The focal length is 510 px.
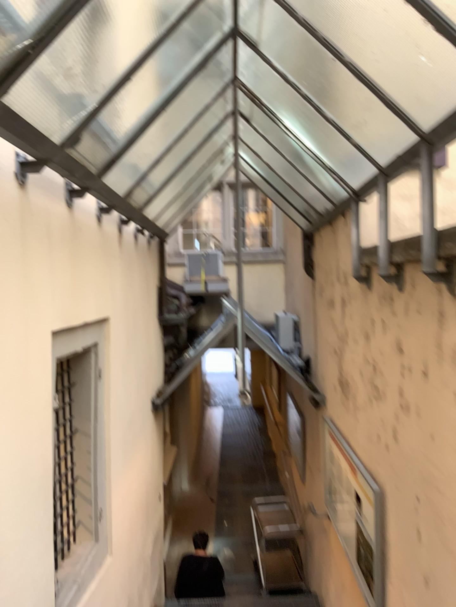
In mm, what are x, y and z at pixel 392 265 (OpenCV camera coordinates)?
(880, -196, 2746)

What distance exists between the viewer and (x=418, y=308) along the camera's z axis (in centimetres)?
247

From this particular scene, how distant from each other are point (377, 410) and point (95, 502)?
1981 millimetres

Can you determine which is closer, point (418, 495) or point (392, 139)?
point (392, 139)

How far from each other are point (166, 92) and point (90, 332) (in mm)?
1666

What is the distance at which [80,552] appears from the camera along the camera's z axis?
3.22 m

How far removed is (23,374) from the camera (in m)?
2.12

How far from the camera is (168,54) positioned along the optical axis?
223cm

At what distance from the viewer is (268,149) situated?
4051 millimetres

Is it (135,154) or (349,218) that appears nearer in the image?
(135,154)

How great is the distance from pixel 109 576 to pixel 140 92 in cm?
325

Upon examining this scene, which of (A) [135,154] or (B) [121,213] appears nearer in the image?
(A) [135,154]

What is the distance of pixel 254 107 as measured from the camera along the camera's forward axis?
3381mm

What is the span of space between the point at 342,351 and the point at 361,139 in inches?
78.6

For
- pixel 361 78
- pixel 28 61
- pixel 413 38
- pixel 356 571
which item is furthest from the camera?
pixel 356 571

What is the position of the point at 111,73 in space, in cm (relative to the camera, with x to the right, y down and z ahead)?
(-46, -90, 200)

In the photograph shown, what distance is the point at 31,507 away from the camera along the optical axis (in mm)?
2199

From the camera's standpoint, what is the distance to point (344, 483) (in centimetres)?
397

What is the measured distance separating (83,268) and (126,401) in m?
1.56

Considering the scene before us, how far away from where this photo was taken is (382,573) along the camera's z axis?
10.1 feet

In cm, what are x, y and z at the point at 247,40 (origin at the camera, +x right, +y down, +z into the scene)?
(9, -136, 264)

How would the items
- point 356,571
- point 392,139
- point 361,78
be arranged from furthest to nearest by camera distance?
point 356,571
point 392,139
point 361,78

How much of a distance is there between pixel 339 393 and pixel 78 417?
2.07 m
